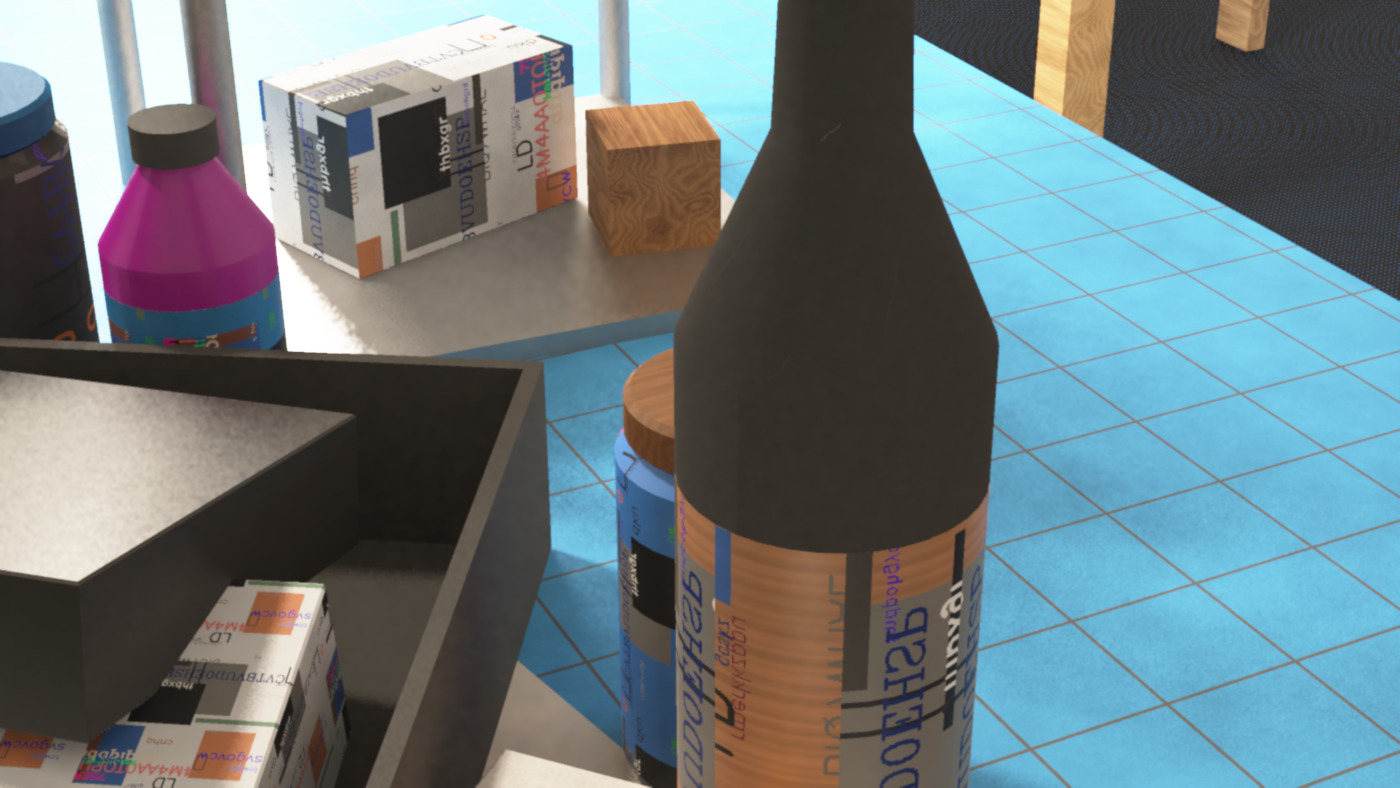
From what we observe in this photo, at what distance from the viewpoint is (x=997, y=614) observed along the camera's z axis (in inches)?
28.62

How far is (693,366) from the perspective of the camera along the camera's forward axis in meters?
0.48

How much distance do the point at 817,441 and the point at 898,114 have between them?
0.07 meters

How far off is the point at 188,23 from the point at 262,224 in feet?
0.27

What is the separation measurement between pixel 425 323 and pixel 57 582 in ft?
1.29

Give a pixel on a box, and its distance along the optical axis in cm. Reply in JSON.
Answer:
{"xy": [419, 142], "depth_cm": 94.0}

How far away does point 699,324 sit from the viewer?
19.03 inches

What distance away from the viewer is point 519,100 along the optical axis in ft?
3.20

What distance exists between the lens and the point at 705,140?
0.95 m

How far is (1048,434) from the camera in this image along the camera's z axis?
83.8 centimetres

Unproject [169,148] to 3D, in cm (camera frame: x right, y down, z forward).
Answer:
(-18.1, -8.4, 72.5)

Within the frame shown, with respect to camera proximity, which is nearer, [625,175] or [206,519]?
[206,519]

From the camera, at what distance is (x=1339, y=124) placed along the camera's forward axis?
11.095 ft

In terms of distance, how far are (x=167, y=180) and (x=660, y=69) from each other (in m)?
0.52

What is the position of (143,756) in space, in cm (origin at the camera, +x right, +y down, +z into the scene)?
(-14.1, 9.2, 54.0)

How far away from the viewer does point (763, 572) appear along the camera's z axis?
489 millimetres

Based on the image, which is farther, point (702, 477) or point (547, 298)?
point (547, 298)

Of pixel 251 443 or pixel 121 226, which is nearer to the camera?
pixel 251 443
